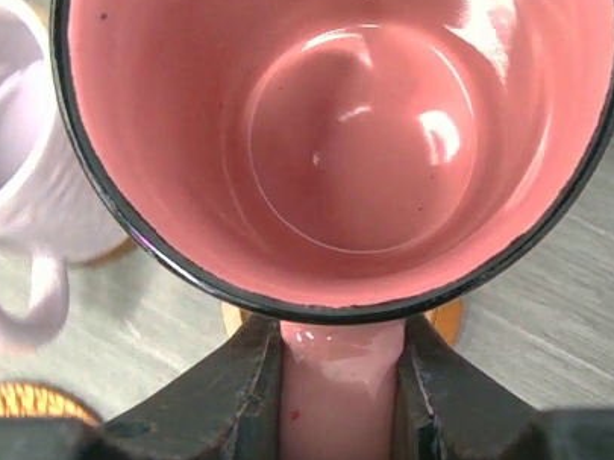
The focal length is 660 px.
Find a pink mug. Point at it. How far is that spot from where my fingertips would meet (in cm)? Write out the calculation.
Where the fingertips would meet: pixel (341, 311), depth: about 14.9 cm
Pink mug: pixel (341, 25), depth: about 13.6 cm
Forward = object depth - fingertip depth = 13.6 - 14.9 = -1.3 cm
Right of the fingertips: about 0.0 cm
Down from the fingertips: about -6.1 cm
Total distance = sqrt(forward^2 + right^2 + down^2) = sqrt((-1.3)^2 + 0.0^2 + (-6.1)^2) = 6.2 cm
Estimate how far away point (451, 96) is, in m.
0.136
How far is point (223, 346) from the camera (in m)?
0.109
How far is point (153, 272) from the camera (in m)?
0.312
